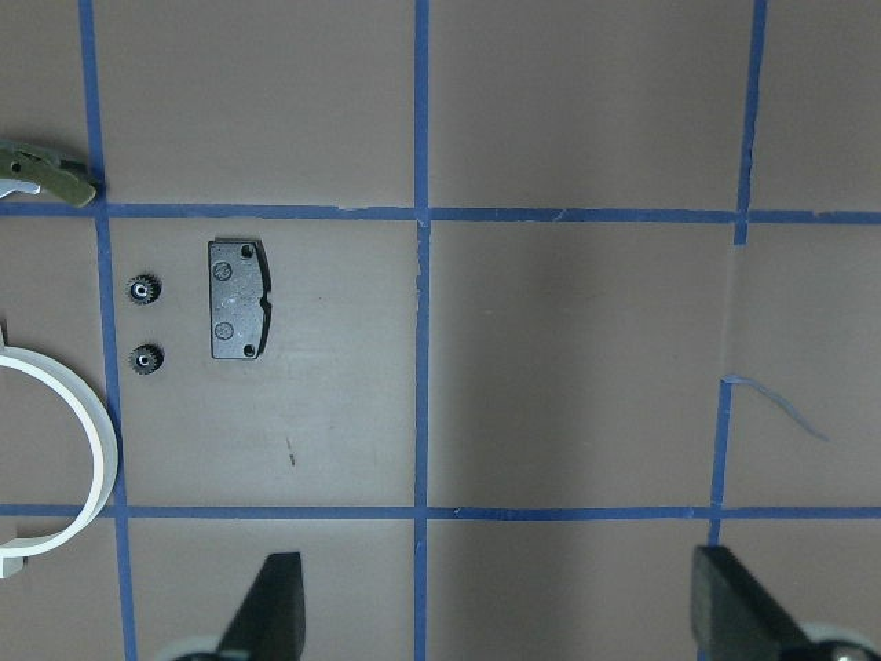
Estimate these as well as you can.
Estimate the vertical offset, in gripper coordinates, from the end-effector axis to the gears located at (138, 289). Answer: It's 0.06 metres up in the gripper's frame.
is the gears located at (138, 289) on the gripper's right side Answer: no
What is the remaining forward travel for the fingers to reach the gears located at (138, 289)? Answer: That'd be 0.32 metres.
